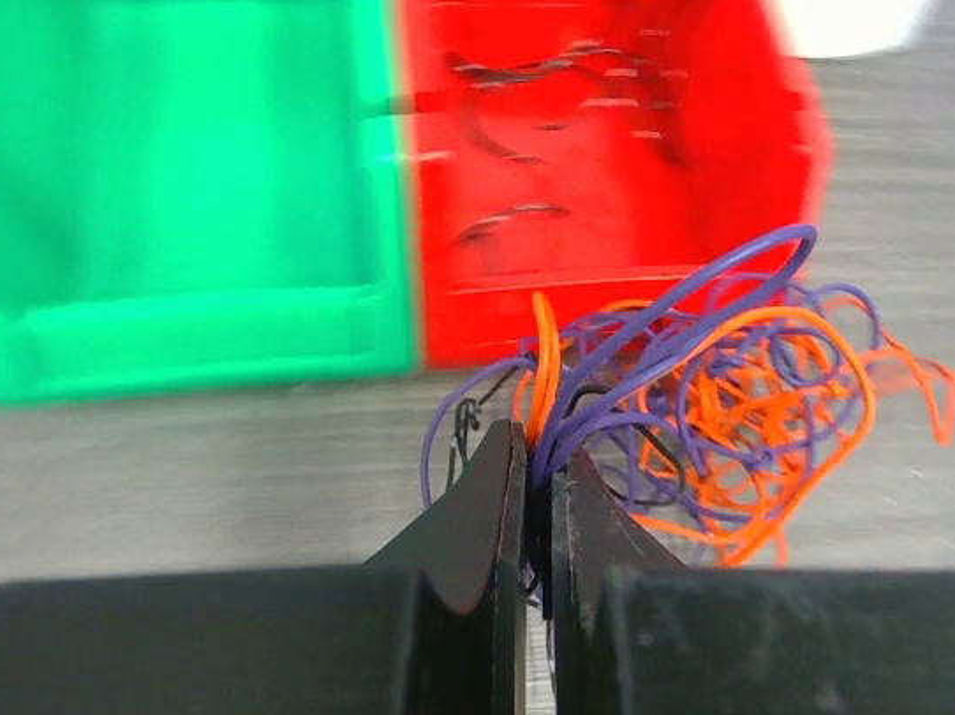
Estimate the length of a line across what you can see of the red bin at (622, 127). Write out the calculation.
Physical size ≈ 12.0 cm
Edge pixels: (417, 155), (825, 126)
Size in the image = √((825 - 417)² + (155 - 126)²) = 409 px
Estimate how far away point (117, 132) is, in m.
0.271
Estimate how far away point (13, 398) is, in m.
0.208
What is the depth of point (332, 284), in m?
0.265
